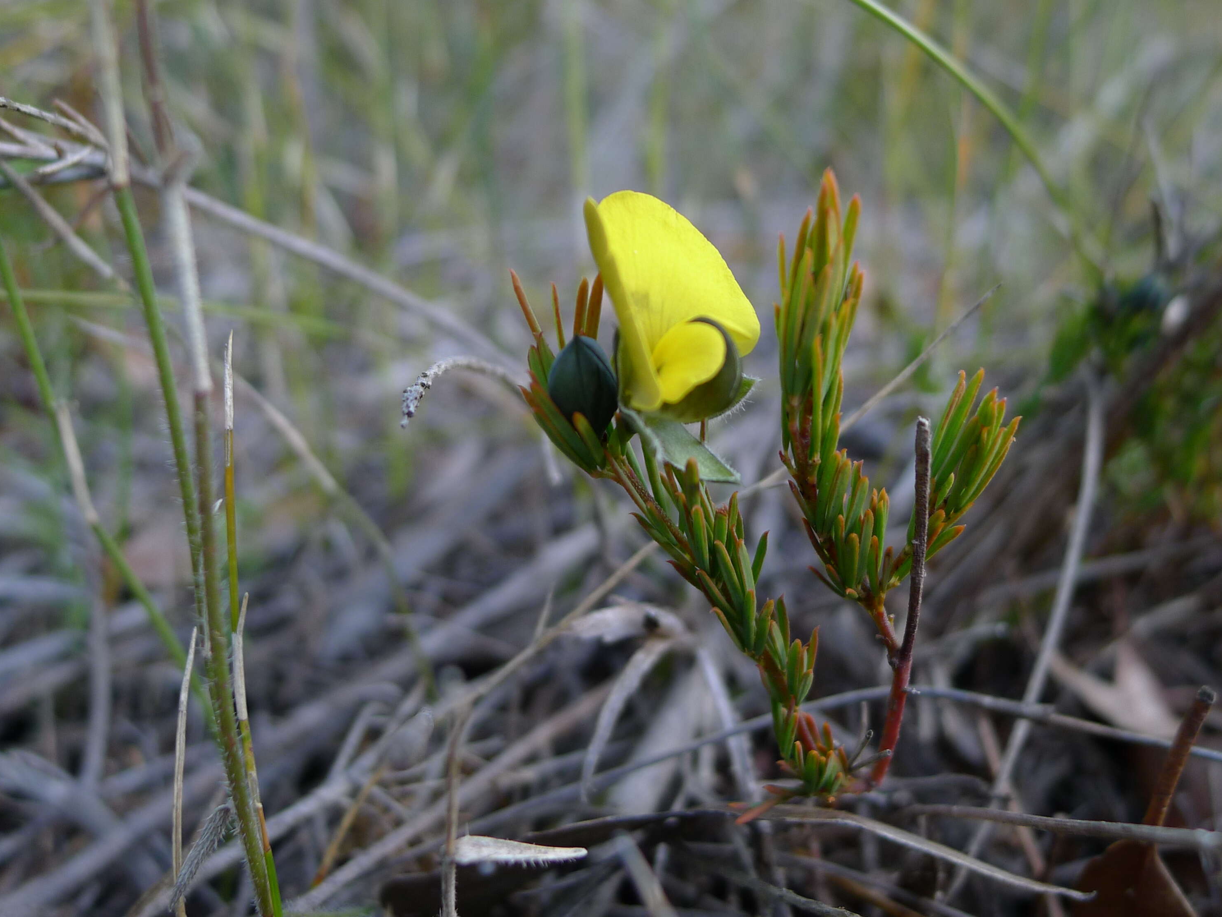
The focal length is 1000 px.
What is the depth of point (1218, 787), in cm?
11.9
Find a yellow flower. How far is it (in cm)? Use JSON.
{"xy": [670, 307], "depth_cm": 7.6}
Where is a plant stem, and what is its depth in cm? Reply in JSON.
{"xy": [911, 607], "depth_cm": 7.8}
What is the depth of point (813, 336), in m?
0.068
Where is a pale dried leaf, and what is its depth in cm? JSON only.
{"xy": [512, 852], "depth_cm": 8.5}
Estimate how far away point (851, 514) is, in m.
0.075
